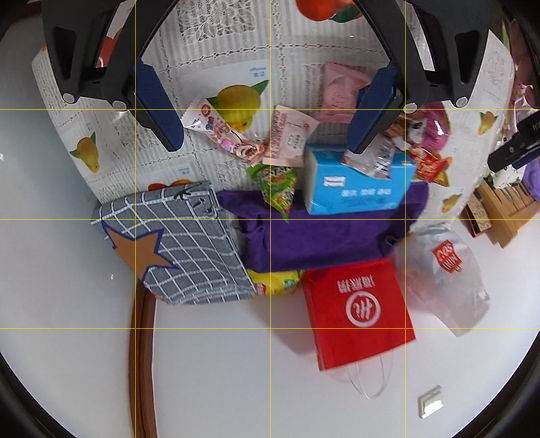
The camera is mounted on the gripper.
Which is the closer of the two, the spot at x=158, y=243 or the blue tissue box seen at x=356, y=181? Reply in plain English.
The blue tissue box seen at x=356, y=181 is nearer the lens.
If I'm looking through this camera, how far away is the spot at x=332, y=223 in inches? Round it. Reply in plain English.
Roughly 15 in.
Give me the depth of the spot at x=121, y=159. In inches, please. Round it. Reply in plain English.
It's about 10 in away.
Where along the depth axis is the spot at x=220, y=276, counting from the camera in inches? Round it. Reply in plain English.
I'd estimate 18 in.
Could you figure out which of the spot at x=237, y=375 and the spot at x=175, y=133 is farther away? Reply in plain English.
Looks like the spot at x=237, y=375.
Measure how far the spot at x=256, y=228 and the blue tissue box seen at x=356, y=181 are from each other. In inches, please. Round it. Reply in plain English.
I'd say 7 in.
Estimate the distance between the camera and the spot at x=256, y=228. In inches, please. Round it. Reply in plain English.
Looks like 13 in.
